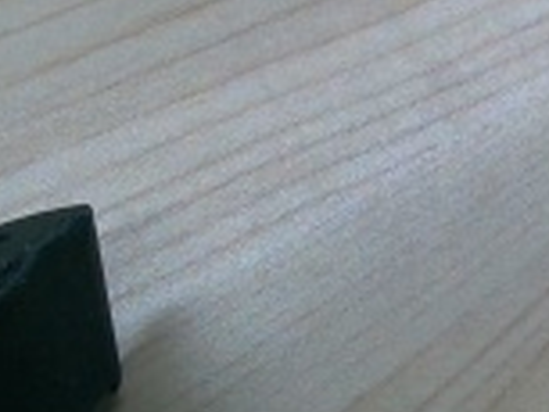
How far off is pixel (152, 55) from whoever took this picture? 11.9 cm from the camera.
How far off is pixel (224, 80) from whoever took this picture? 11.5 cm from the camera.
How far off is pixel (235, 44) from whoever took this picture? 11.8 cm from the camera.
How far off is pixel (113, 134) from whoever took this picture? 11.4 cm from the camera.
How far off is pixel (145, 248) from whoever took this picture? 10.5 cm from the camera.
